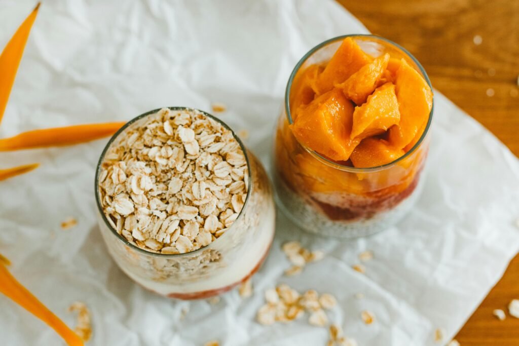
required jaw opening for the glass jar at 338,182 (metres): 0.076
approx. length of the diced mango piece at 410,105 (metres): 0.037
camera-to-glass rim at 109,146 distance (metres): 0.409
